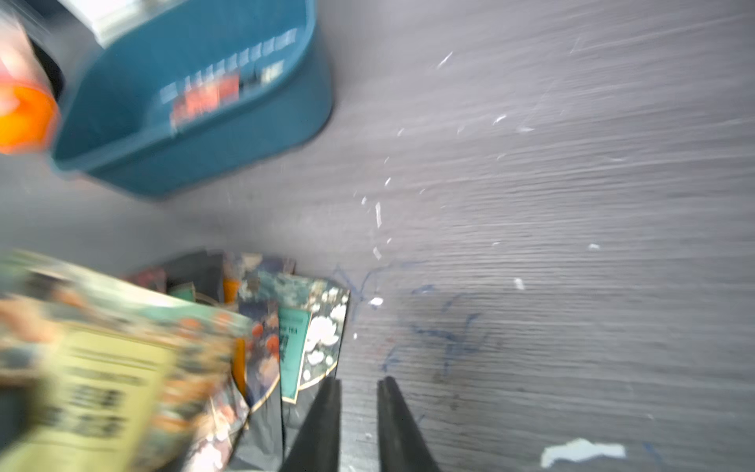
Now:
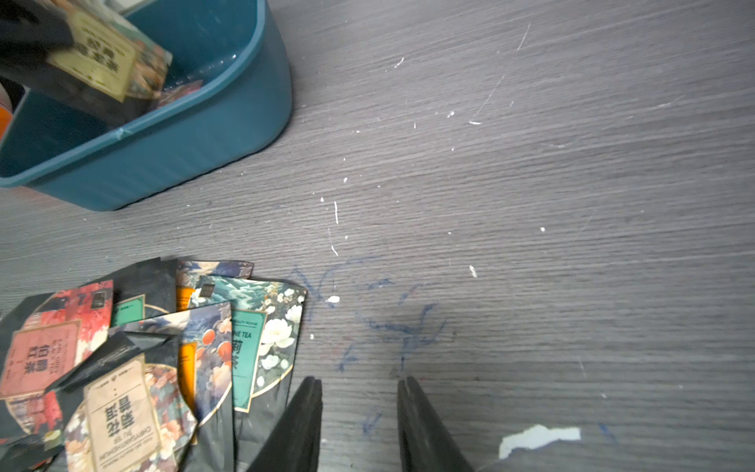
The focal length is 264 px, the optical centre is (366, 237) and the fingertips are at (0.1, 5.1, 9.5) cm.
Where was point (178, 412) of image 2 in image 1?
[231, 399]
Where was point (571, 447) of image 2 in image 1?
[614, 463]
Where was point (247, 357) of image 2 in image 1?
[294, 352]
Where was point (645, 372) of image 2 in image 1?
[694, 397]
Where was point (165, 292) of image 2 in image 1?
[213, 283]
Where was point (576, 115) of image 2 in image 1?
[636, 127]
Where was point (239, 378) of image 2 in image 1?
[286, 371]
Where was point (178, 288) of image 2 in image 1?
[225, 281]
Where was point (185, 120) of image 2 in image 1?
[234, 120]
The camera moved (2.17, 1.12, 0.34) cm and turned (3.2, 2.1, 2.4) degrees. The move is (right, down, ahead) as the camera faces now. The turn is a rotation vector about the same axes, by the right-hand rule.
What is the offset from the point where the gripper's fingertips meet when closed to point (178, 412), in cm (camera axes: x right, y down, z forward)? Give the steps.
Match in image 1: (231, 399)
Lens distortion: small
Corrected for the turn = (231, 399) rotated by (-3.2, -2.1, -2.4) degrees = (221, 430)
Disparity in x = 221 - 178 = 43 px
Pixels from centre = 221 - 366 = -145 px
Depth = (focal length * move right - pixels from centre * move ahead) / disparity = (264 * 2.17 - (-145) * 0.34) / 43 = (572.88 - (-49.3)) / 43 = 622.18 / 43 = 14.5 cm
Right of the camera ~ -10.4 cm
Down from the camera ~ 9.0 cm
Offset = (right, down, depth) - fingertips = (-10.4, 9.0, 14.5) - (0.1, 5.1, 9.5) = (-10.5, 3.9, 5.0) cm
Is that point where the fingertips would close? no
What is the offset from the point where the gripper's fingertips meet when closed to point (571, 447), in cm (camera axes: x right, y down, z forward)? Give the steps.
Match in image 1: (614, 463)
Lens distortion: small
Corrected for the turn = (614, 463) rotated by (-3.2, -2.1, -2.4) degrees = (617, 470)
Disparity in x = 617 - 571 = 46 px
Pixels from centre = 617 - 366 = 251 px
Depth = (focal length * move right - pixels from centre * move ahead) / disparity = (264 * 2.17 - 251 * 0.34) / 46 = (572.88 - 85.34) / 46 = 487.54 / 46 = 10.6 cm
Right of the camera ~ 8.2 cm
Down from the camera ~ 7.9 cm
Offset = (right, down, depth) - fingertips = (8.2, 7.9, 10.6) - (0.1, 5.1, 9.5) = (8.1, 2.8, 1.1) cm
Is that point where the fingertips would close? no
